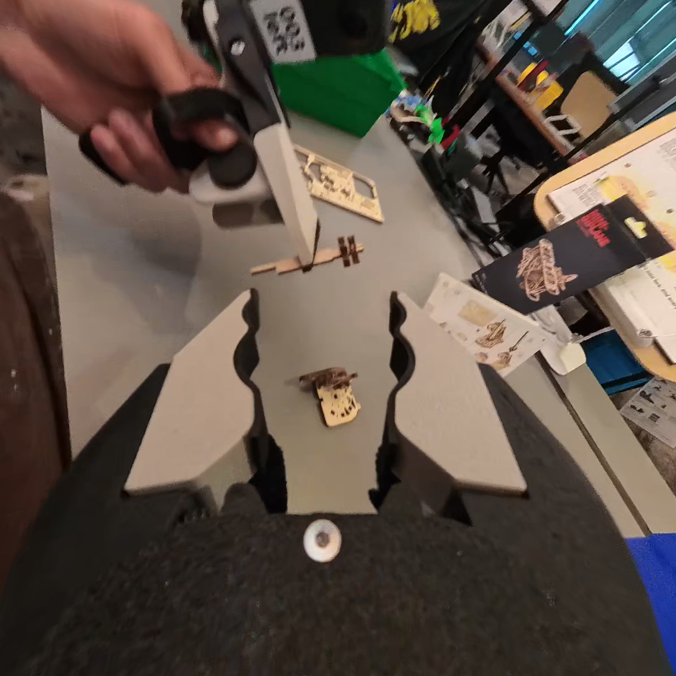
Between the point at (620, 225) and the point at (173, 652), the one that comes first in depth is the point at (173, 652).
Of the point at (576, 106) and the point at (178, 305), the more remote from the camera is the point at (576, 106).
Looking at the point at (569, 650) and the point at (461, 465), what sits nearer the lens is the point at (569, 650).
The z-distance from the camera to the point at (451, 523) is 5.4 centimeters.
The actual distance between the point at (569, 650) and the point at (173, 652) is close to 5.0 centimeters.
